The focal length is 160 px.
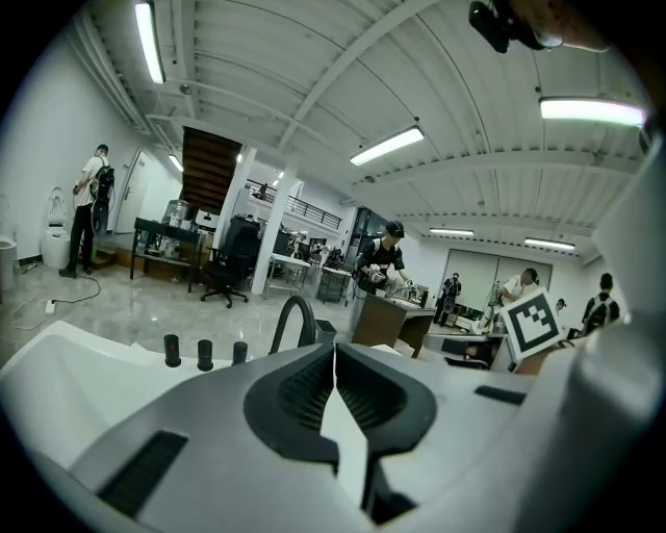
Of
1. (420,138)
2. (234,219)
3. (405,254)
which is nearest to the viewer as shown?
(420,138)

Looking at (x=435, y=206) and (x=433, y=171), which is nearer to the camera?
(x=433, y=171)

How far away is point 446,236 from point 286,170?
5.387 meters

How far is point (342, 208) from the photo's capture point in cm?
561.9

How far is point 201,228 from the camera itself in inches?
111.33

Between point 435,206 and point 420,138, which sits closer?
point 420,138

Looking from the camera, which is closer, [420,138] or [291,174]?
[420,138]

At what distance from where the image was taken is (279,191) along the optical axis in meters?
2.727

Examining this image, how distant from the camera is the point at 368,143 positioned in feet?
6.872

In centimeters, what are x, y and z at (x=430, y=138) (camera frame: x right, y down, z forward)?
(133.3, -173.6, 158.4)

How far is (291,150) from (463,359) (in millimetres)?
3630

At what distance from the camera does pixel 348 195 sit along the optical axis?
12.198 ft

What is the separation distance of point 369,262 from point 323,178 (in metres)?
2.492

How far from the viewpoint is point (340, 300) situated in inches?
160.49

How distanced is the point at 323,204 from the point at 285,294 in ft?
12.419

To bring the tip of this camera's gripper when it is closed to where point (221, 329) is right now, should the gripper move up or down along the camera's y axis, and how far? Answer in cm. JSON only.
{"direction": "down", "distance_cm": 62.1}

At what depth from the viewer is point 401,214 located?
4529 mm

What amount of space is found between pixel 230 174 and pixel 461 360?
14.592 feet

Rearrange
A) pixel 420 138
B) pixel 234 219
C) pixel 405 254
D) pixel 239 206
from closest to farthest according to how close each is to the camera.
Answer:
pixel 420 138
pixel 234 219
pixel 239 206
pixel 405 254

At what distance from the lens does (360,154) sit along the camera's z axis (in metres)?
1.999

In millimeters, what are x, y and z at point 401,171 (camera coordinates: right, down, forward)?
(1264, -1748, 2498)

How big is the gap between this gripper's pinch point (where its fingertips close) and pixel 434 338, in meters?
0.181

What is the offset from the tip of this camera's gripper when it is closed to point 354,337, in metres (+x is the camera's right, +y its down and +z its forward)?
(0.232, 0.730, 1.508)

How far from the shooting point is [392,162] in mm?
2405

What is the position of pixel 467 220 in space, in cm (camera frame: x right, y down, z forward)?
(330.3, -112.5, 305.9)

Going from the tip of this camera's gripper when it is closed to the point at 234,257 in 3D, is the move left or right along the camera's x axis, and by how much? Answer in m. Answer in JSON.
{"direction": "left", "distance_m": 1.353}

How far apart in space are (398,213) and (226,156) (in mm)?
4858
